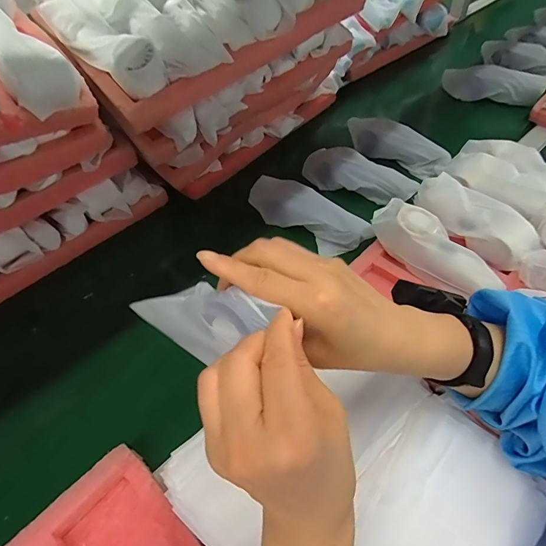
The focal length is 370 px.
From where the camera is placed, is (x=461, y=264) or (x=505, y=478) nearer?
(x=505, y=478)

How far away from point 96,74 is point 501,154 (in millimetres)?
580

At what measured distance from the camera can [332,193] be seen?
2.135 ft

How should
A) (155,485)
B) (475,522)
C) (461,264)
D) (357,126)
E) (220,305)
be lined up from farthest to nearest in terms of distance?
(357,126) > (461,264) > (155,485) > (475,522) > (220,305)

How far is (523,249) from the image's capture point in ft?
1.505

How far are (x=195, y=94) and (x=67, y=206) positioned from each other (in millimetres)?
248

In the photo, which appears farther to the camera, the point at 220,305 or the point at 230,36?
the point at 230,36

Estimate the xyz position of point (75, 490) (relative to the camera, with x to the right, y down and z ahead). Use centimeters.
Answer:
(-18.5, 20.5, 35.7)

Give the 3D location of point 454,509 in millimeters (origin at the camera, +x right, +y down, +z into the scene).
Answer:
(158, 206, 316)

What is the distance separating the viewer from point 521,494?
321 millimetres

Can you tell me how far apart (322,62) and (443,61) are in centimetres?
56.1

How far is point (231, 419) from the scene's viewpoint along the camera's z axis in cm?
18.4

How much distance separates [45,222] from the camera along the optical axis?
0.562 metres

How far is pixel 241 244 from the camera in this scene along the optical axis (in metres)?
0.786

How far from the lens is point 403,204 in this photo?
0.486 m

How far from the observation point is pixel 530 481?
12.86 inches

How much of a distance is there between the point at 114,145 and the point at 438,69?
2.934ft

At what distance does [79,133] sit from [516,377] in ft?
1.852

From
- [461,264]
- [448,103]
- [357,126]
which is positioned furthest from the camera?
[448,103]

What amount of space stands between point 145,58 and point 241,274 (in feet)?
1.241

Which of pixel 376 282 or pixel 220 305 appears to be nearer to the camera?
pixel 220 305

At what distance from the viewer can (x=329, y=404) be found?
0.690 feet

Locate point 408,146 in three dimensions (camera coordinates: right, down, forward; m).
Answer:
(0.237, -0.221, 0.643)
